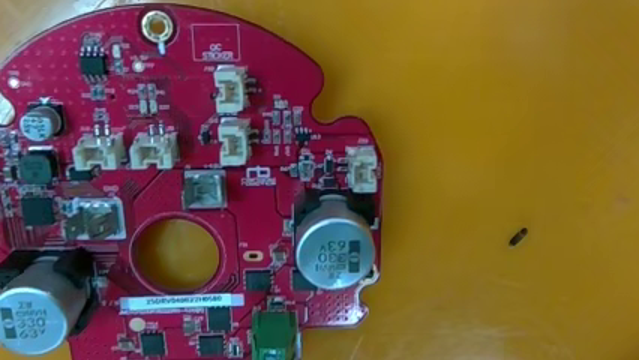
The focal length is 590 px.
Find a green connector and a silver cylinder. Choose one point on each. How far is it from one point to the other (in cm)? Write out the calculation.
Green connector: pixel (276, 356), depth ~ 12.6 cm
Silver cylinder: pixel (329, 246), depth ~ 11.6 cm
Difference in the image plane ~ 2.7 cm
Depth difference = 12.6 - 11.6 = 1.0 cm
Total distance = sqrt(difference in the image plane**2 + depth difference**2) = sqrt(2.7**2 + 1.0**2) = 2.9 cm
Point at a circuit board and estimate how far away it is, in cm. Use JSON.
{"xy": [98, 132], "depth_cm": 12.1}
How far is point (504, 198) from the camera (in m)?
0.144
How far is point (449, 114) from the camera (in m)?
0.139
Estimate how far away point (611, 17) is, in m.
0.138
